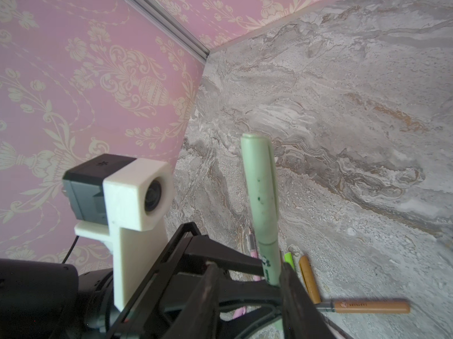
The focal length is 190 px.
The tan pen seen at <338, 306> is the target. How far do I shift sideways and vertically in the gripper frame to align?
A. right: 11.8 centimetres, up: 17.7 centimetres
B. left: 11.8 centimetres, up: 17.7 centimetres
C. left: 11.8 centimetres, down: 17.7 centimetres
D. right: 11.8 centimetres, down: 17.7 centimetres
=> D
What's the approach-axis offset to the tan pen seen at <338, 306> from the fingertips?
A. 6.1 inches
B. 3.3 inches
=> B
